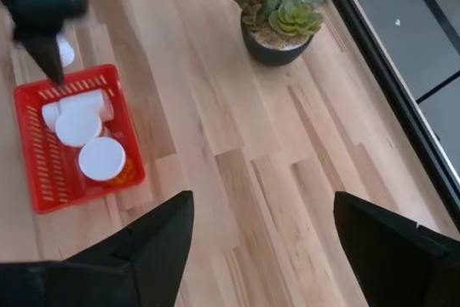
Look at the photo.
lateral move to align with the basket at pixel (61, 188):
Left by 0.222 meters.
end effector line-up move for the potted plant at pixel (281, 22):
Right by 0.040 meters, up by 0.089 meters.
the basket at pixel (61, 188) depth along approach from the fingertips:
0.191 meters.
the potted plant at pixel (281, 22) distance along gripper axis:
0.289 meters.
fingertip-to-white cap at pixel (101, 159) lateral offset:
Left by 0.154 meters.
